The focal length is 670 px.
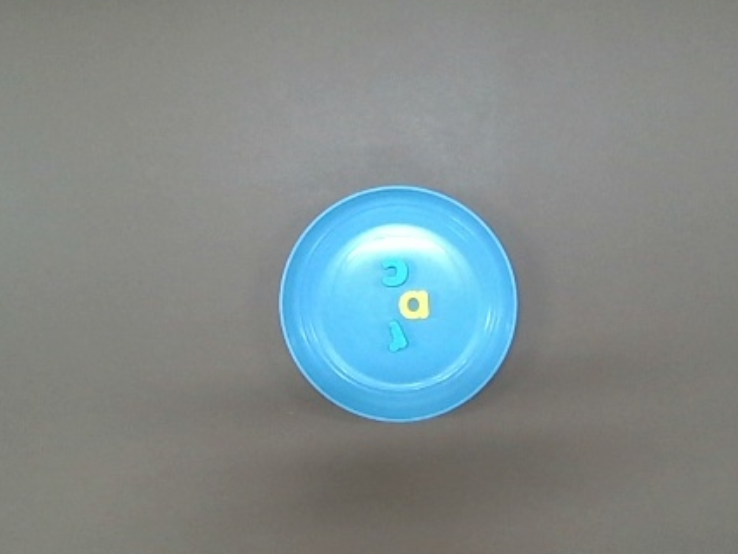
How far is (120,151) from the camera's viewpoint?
23.39 inches

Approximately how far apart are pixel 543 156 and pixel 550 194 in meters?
0.03

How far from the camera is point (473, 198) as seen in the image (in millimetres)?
574

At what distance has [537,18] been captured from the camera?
0.56 m

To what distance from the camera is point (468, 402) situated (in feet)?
1.91

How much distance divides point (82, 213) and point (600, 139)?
450 millimetres

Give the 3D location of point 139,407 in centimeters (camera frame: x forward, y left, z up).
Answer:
(60.5, 20.6, -11.8)

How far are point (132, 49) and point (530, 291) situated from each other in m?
0.40

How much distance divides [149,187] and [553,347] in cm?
37.6

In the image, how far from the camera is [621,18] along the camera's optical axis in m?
0.56

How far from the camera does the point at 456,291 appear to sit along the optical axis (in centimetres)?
57.2

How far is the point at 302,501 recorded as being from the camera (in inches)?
23.59

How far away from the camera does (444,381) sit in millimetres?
571

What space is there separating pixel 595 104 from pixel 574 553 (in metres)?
0.39

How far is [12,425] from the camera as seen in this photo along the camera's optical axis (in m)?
0.61

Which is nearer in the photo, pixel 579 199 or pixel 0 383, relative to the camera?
pixel 579 199

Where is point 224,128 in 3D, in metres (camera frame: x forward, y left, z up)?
(0.586, 0.123, 0.126)

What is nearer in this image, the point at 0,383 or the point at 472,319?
the point at 472,319

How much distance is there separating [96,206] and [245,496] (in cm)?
28.8

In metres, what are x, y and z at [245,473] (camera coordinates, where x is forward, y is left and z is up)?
(0.602, 0.112, -0.178)

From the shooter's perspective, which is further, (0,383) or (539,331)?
(0,383)
